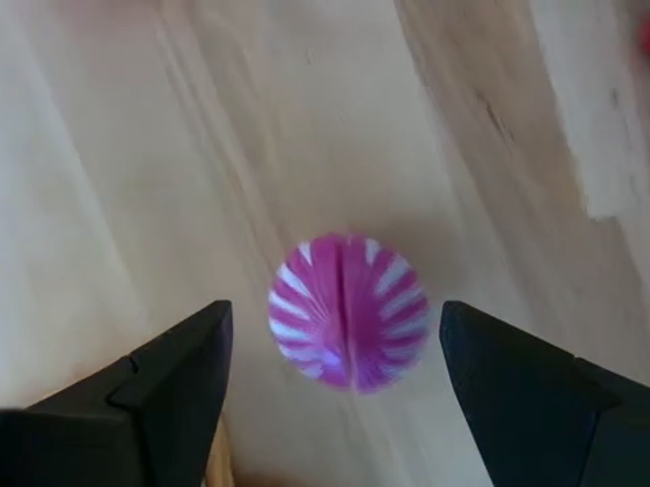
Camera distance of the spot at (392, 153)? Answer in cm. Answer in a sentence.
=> From the viewpoint of this photo, the spot at (392, 153) is 16.2 centimetres away.
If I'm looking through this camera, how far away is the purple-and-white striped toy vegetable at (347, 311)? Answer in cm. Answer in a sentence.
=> The camera is separated from the purple-and-white striped toy vegetable at (347, 311) by 12.4 centimetres.
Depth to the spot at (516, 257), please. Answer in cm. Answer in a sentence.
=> Looking through the camera, the spot at (516, 257) is about 16.7 centimetres away.
